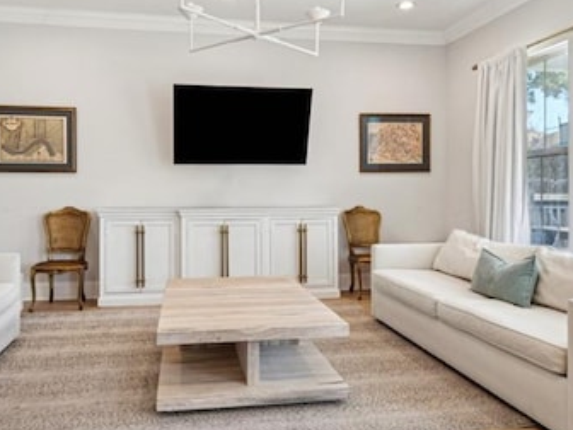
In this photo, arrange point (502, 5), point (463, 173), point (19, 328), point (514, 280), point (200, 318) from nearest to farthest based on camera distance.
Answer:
point (200, 318) < point (514, 280) < point (19, 328) < point (502, 5) < point (463, 173)

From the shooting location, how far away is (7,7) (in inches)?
193

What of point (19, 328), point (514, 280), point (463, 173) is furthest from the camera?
point (463, 173)

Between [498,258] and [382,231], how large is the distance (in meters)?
2.32

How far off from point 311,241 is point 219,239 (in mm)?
929

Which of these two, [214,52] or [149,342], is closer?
[149,342]

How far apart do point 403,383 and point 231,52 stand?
381cm

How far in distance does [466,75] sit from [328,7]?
5.36 ft

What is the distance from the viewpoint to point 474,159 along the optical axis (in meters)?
5.11

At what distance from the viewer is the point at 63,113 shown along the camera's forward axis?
5145 millimetres

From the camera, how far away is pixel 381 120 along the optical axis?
5801 millimetres

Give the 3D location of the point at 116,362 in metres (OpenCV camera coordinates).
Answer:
(-1.09, 0.94, 3.38)

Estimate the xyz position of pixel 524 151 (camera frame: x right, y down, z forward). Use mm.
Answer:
(1995, -540, 4433)

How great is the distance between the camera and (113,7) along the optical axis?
4.94 m

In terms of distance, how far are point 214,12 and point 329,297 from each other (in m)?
3.05

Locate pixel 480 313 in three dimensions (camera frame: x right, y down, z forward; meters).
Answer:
(1.08, 0.54, 2.96)

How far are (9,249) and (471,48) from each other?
5000 millimetres

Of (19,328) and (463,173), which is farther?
(463,173)

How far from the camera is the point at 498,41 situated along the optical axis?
4.85 meters

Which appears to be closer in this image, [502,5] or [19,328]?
[19,328]

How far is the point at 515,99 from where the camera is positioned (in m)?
4.46

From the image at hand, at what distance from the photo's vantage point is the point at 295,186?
5.67 metres

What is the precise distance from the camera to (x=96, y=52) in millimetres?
5198
